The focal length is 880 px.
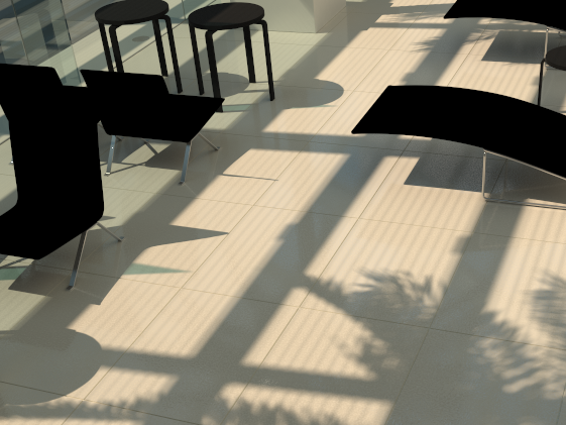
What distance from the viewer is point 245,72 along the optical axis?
9.06 meters

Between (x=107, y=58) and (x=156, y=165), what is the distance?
1.96 metres

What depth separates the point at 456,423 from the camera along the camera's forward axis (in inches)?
170

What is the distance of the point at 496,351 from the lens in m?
4.80

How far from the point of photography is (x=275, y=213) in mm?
6434

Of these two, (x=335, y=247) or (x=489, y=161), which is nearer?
(x=335, y=247)

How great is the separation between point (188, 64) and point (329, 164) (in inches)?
115

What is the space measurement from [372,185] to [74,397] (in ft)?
9.48

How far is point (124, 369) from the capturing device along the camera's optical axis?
498 centimetres

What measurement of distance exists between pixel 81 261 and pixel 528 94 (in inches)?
167

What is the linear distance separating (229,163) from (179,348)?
245cm

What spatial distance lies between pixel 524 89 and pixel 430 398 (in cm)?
433

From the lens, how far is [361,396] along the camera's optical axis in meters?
4.58

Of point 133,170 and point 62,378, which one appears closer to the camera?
point 62,378

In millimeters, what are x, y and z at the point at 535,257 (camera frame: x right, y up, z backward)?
(1622, -290, -5603)

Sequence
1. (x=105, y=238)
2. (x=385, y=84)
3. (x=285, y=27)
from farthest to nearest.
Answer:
(x=285, y=27)
(x=385, y=84)
(x=105, y=238)

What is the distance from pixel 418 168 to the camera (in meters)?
6.87

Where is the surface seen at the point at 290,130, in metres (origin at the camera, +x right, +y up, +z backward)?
(0.06, 0.69, -7.70)

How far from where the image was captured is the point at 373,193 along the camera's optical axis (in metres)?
6.57

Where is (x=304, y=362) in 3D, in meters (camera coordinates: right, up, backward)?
(0.12, -0.84, -4.88)

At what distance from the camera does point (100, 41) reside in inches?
364

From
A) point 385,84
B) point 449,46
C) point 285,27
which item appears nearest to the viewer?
point 385,84
